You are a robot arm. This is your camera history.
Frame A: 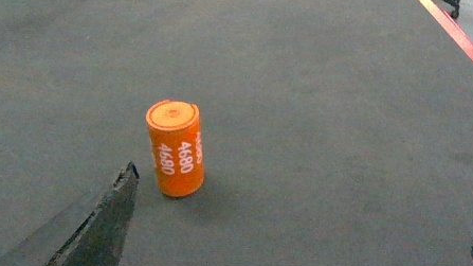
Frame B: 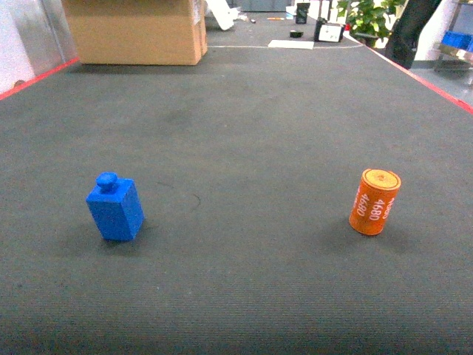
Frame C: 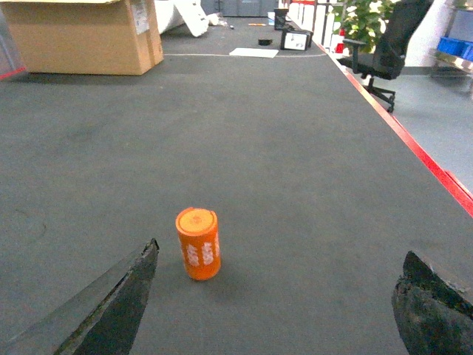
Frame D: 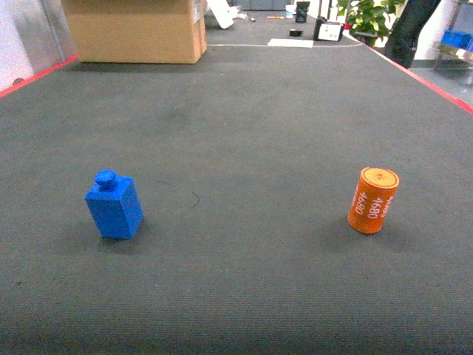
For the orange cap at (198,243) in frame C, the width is 4.4 cm.
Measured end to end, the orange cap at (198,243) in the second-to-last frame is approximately 8.9 cm.
